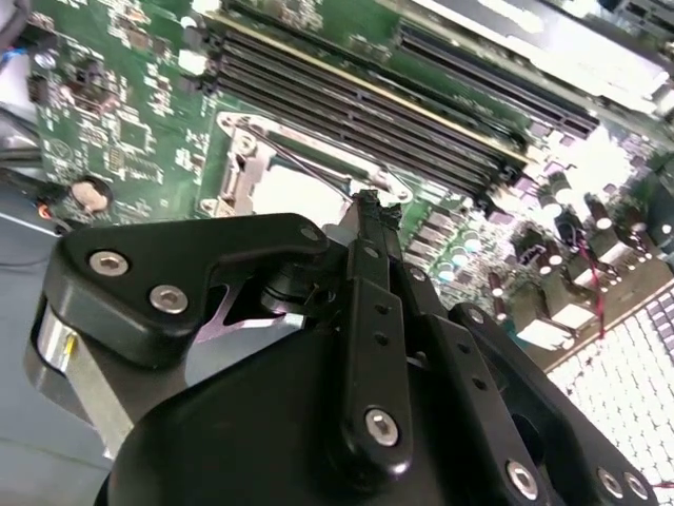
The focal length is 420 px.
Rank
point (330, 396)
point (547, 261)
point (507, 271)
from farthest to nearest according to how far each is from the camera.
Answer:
point (507, 271), point (547, 261), point (330, 396)

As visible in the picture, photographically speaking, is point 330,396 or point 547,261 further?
point 547,261

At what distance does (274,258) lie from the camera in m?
0.101

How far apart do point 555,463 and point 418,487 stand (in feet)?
0.126

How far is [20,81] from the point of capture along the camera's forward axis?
220 mm

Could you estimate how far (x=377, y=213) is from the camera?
0.152 meters

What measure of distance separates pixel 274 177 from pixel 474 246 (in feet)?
0.359

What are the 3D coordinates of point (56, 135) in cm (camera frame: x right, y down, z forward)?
(-14.9, -6.2, 22.1)

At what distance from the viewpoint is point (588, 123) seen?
166 mm

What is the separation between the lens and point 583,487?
7.5cm

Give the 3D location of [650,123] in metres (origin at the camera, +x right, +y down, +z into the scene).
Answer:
(0.084, -0.034, 0.110)

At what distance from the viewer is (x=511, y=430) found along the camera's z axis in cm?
7.4

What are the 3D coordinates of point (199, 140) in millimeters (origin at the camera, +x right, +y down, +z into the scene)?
(-68, -55, 210)

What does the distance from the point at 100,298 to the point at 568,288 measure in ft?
0.719

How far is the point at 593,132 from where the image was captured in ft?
0.585

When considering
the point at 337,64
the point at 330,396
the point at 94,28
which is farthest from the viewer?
the point at 94,28

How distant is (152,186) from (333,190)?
0.345 feet

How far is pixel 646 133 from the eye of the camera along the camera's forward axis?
0.108 metres

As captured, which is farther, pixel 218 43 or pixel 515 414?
pixel 218 43

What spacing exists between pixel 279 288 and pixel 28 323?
19.2 centimetres

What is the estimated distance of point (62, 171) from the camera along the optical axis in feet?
0.779

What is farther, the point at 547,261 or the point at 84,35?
the point at 547,261

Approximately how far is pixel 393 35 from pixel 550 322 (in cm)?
16.3
